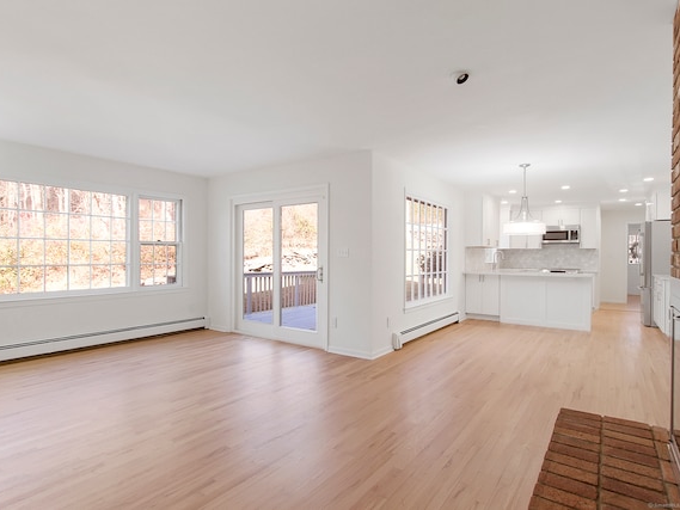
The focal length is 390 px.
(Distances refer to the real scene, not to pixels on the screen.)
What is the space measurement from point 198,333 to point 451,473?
15.5 feet

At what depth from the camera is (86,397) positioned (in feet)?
10.9

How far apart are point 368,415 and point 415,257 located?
3.13m

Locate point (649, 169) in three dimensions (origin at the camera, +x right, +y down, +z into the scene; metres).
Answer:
(4.24, -1.18, 5.53)

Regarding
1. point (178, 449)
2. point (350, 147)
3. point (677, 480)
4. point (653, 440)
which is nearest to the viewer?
point (677, 480)

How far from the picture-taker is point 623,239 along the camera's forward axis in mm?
10228

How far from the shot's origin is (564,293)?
6.46 meters

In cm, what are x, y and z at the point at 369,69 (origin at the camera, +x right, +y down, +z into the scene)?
(20, -125, 267)

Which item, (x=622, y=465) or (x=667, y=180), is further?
(x=667, y=180)

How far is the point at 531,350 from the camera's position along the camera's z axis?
5.06 metres

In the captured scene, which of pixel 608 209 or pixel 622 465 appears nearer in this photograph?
pixel 622 465

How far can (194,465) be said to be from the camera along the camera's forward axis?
2.27 m

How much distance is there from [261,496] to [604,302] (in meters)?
10.6

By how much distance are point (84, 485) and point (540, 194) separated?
325 inches

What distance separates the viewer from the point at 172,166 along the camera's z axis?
5594 mm

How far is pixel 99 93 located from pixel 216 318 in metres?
4.04

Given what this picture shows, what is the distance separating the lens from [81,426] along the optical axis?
108 inches

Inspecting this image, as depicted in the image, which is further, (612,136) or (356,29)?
(612,136)

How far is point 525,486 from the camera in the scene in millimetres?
2100

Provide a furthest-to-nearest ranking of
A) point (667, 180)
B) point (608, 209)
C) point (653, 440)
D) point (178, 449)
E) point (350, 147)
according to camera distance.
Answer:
point (608, 209) → point (667, 180) → point (350, 147) → point (178, 449) → point (653, 440)

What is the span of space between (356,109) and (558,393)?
10.0 ft

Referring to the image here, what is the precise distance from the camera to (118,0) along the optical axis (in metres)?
1.92

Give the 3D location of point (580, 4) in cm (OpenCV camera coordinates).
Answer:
(119, -125, 199)
